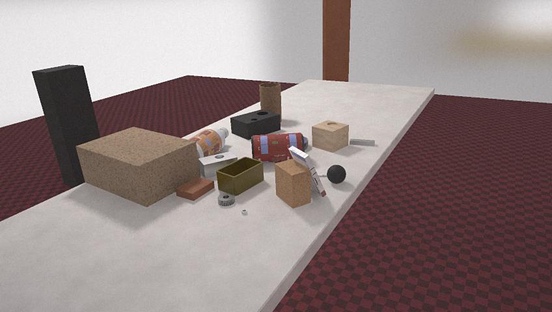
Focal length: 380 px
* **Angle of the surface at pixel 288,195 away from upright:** 0 deg
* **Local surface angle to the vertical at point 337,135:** 0 deg
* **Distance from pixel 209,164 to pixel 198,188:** 8.6 centimeters
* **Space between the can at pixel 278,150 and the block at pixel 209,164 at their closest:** 3.6 centimeters
